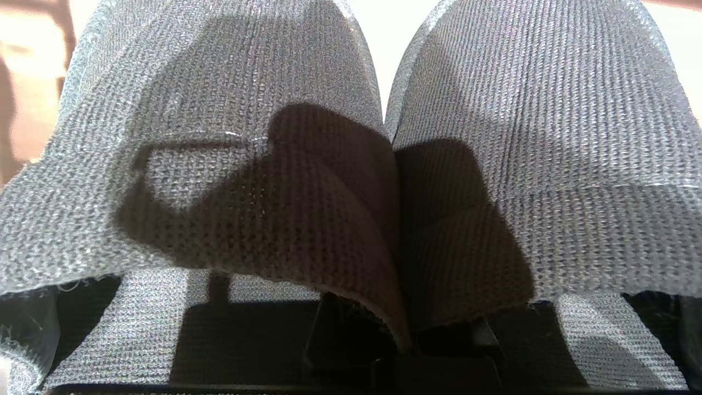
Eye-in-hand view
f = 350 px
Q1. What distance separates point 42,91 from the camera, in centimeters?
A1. About 43.4 centimeters.

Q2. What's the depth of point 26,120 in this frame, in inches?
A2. About 17.6 inches.

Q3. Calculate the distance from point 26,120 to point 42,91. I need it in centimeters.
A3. About 5.0 centimeters.

